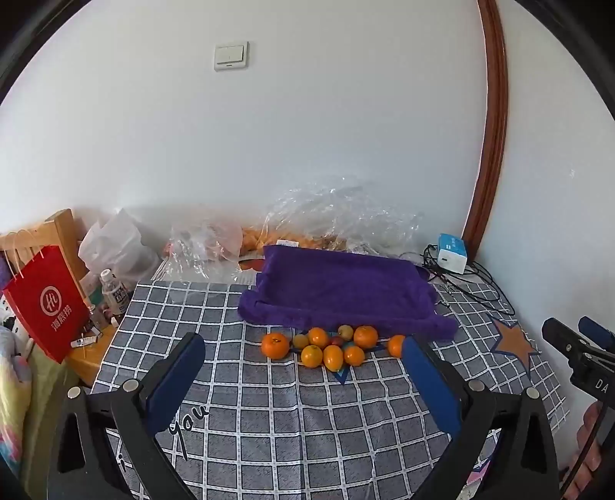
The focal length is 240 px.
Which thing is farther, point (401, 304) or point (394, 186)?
point (394, 186)

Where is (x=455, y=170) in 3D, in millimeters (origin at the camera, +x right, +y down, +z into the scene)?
(481, -304, 588)

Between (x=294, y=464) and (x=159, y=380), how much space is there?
9.44 inches

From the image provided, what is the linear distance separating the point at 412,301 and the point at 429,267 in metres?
0.19

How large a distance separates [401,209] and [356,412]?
0.49m

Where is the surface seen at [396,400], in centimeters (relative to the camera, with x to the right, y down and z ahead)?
(13.3, 19.0, 28.2)

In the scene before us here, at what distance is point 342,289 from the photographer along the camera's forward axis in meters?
0.48

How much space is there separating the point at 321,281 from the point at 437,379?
431 millimetres

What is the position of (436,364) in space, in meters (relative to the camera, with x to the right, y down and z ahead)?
(0.054, 0.039, 0.078)

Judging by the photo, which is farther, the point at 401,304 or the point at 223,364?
the point at 401,304

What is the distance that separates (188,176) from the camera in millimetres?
563

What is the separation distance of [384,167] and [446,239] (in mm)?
289

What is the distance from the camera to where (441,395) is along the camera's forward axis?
0.07 m

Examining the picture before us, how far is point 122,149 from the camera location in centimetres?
48.5

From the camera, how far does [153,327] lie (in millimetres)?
354

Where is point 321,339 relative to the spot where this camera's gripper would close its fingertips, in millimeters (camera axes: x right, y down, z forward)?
(28, 76, 224)

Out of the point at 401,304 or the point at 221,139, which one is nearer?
the point at 401,304

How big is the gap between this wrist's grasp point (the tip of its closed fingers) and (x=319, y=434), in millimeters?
206

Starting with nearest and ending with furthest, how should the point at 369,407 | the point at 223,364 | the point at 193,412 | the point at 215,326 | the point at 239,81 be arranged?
the point at 193,412
the point at 369,407
the point at 223,364
the point at 215,326
the point at 239,81

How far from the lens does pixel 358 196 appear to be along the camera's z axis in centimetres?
60.7

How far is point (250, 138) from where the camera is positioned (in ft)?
1.73

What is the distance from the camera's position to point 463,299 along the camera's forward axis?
47.9 cm

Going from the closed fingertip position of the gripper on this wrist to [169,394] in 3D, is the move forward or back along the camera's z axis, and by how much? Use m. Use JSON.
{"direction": "back", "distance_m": 0.063}

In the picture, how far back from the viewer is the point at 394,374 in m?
0.32

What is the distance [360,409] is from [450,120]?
30.06 inches

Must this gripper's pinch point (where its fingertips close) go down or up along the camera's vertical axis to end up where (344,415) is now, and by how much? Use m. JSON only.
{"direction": "down", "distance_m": 0.162}

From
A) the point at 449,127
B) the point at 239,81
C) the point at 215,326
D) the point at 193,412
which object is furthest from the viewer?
the point at 449,127
